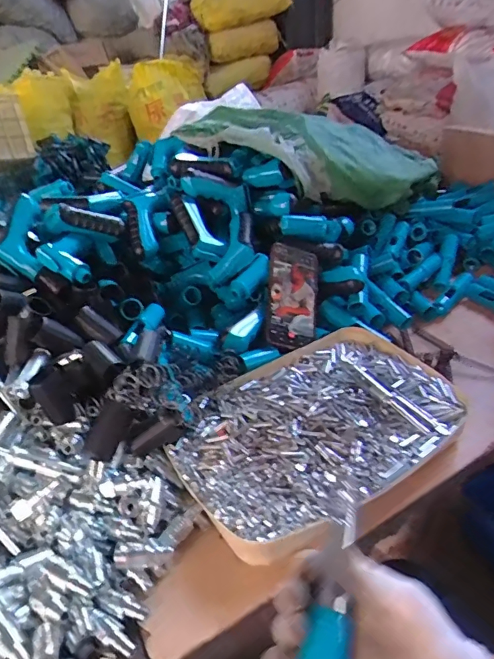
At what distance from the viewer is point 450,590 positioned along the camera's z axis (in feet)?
2.523

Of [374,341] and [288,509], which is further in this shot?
[374,341]

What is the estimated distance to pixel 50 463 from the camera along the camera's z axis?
19.31 inches

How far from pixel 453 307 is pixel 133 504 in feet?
2.212

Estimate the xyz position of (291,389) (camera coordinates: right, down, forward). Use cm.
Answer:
(5.7, 7.7, 58.8)

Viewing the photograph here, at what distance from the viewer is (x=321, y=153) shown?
795 millimetres

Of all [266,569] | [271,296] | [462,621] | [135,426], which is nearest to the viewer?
[266,569]

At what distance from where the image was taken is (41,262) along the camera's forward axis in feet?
2.253

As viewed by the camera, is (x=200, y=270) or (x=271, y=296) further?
(x=200, y=270)

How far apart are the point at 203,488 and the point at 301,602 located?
6.93 inches

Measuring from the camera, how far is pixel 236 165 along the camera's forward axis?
79.3 centimetres

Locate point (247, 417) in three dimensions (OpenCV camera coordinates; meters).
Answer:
(0.000, 0.102, 0.530)

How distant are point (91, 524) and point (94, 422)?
11.1 centimetres

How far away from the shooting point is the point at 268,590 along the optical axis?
1.408ft

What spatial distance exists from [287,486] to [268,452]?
0.043 m

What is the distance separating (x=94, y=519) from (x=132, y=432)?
0.338 feet

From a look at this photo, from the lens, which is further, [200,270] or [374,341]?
[200,270]

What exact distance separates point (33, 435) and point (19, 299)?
8.09 inches

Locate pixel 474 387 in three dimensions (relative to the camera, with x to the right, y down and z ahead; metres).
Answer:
(0.346, 0.088, 0.696)

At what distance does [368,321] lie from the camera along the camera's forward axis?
2.445 ft

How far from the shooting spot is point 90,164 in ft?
8.585

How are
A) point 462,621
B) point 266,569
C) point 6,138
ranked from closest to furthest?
point 266,569 < point 462,621 < point 6,138

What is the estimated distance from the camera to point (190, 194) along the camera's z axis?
0.768m
